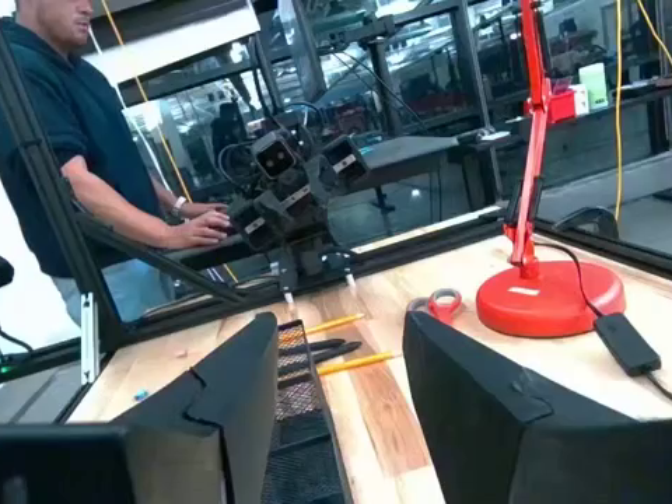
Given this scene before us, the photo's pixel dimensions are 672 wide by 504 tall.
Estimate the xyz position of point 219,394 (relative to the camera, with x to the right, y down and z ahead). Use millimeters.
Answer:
(-17, 20, 63)

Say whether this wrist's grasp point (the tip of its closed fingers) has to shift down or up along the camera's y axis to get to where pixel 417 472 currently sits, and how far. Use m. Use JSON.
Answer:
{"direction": "down", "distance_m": 0.145}

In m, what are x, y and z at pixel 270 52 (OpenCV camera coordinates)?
(-0.515, -1.569, 3.534)

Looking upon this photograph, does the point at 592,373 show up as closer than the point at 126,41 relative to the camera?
Yes

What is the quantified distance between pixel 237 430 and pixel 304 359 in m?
0.499

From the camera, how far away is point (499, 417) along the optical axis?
67mm

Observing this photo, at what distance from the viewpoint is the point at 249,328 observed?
9.1 centimetres

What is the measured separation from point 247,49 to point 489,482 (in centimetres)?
389.8

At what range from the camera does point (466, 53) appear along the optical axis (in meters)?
3.703

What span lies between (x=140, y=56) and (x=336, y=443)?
148.30 inches

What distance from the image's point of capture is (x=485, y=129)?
8.465 ft

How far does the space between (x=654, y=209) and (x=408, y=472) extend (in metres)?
3.477

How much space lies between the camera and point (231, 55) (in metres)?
3.528

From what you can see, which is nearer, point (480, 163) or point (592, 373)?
point (592, 373)

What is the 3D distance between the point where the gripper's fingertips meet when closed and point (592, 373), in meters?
0.374

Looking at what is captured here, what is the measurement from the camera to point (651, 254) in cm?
55.9

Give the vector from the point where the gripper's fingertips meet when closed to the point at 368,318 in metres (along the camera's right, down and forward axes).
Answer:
(0.041, 0.071, 0.508)

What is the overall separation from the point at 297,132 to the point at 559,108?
217.1cm

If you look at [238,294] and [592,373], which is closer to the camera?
[592,373]

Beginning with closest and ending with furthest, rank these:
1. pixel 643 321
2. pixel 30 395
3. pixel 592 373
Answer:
pixel 592 373
pixel 643 321
pixel 30 395

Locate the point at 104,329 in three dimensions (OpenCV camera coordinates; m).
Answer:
(-0.389, 0.130, 0.733)

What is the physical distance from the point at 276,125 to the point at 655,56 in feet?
13.600

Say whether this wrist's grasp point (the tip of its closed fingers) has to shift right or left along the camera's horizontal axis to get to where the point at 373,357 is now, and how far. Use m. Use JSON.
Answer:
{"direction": "right", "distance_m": 0.038}

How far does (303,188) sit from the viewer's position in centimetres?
59.0

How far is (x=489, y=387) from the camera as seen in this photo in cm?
7.0

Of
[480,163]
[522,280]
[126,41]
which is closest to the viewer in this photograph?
[522,280]

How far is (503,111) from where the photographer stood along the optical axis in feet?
12.549
